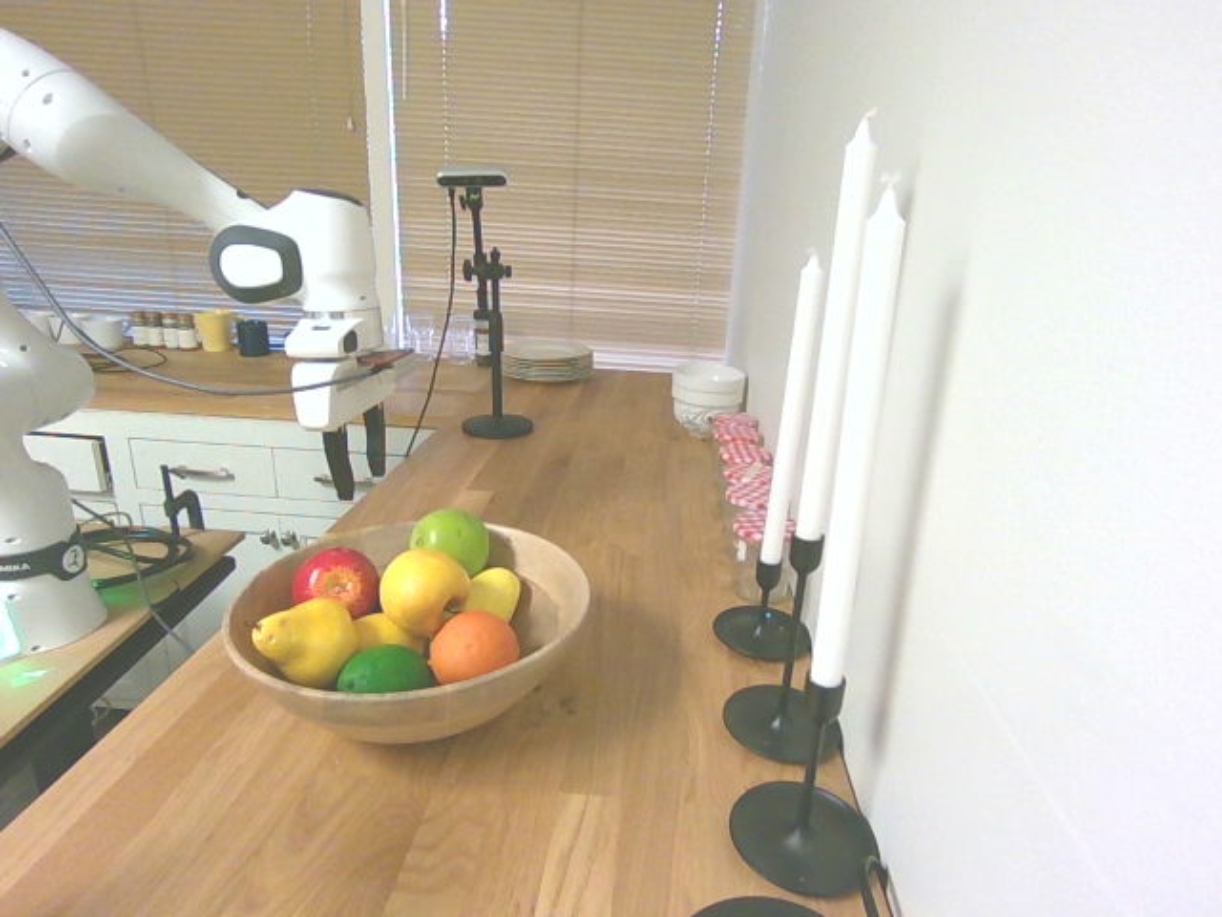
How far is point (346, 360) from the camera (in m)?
0.842
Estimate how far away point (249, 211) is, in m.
0.925
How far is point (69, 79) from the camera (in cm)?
79.3
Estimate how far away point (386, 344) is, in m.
0.973
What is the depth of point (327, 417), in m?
0.822
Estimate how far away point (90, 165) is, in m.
0.808
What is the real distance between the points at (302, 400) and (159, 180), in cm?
33.1
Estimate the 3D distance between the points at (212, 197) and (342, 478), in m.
0.383
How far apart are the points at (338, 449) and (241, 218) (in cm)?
32.4
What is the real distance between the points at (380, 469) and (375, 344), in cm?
18.3
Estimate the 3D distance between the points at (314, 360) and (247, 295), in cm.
10.7
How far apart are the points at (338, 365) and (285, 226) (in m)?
0.165
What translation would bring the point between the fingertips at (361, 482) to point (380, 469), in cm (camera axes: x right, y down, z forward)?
1.3, -1.7, 3.5
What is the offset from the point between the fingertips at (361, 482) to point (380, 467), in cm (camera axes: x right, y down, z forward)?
1.4, -1.9, 3.5
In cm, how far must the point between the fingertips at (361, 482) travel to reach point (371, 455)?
4.6
